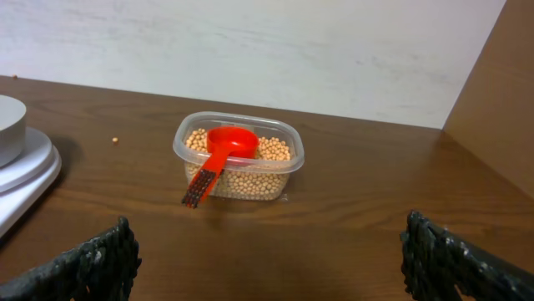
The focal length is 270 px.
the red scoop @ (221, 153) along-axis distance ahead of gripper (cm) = 19
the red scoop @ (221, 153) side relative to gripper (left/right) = left
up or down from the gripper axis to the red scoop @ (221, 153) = down
